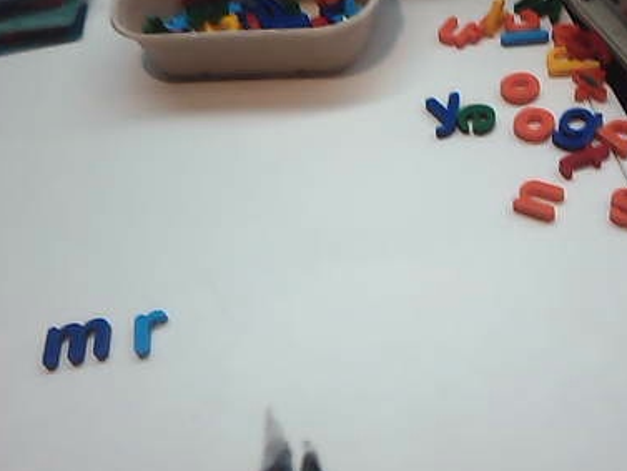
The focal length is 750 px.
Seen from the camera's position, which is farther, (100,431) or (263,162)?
(263,162)

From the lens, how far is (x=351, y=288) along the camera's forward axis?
0.404 meters

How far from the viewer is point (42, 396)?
402mm

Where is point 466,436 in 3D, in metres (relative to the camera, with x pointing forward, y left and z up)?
(0.345, -0.069, -0.090)

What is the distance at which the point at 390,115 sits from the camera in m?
0.477

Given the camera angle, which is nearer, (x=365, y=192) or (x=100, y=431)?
(x=100, y=431)

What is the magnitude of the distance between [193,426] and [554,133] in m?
0.256

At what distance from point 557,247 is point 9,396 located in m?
0.293

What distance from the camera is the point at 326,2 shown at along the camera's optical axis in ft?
1.770

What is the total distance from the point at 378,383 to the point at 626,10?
276 mm

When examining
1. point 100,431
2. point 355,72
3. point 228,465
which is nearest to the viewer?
point 228,465

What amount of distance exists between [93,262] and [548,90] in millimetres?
294

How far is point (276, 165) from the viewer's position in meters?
0.469

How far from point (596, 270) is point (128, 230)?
266mm

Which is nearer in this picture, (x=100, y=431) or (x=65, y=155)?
(x=100, y=431)

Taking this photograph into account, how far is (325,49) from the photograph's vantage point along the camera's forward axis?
0.484m

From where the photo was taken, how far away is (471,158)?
1.449 feet

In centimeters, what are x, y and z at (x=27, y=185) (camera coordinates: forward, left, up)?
(50.1, 18.3, 3.3)

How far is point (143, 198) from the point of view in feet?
1.554

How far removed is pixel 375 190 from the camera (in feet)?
1.449

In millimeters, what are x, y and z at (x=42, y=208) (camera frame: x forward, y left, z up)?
(485, 168, 17)

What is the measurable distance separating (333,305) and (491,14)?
0.786 feet

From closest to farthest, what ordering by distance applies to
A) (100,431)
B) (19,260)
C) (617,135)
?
(100,431)
(617,135)
(19,260)
